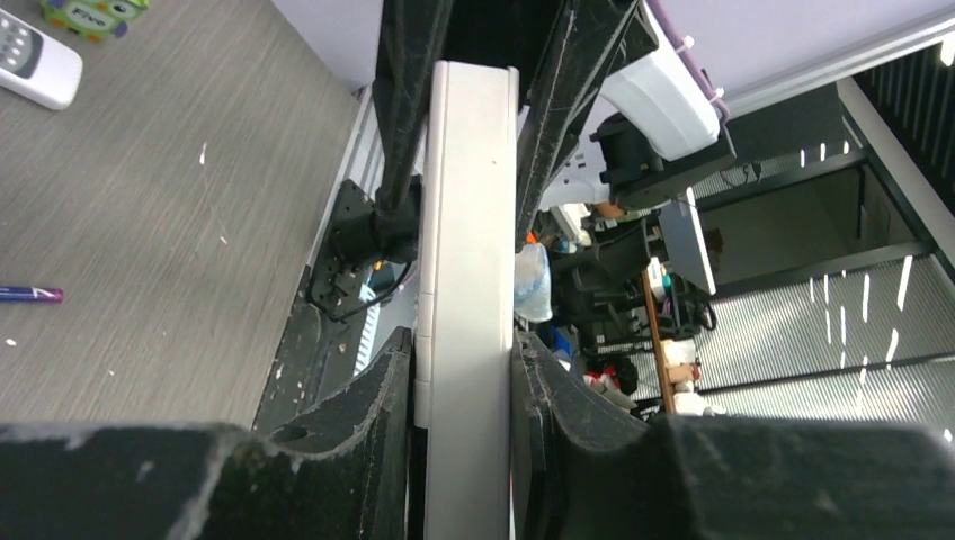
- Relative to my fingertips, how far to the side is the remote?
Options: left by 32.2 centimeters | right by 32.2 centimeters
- left by 32.2 centimeters
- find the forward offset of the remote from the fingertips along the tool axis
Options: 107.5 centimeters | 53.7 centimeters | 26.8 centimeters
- 26.8 centimeters
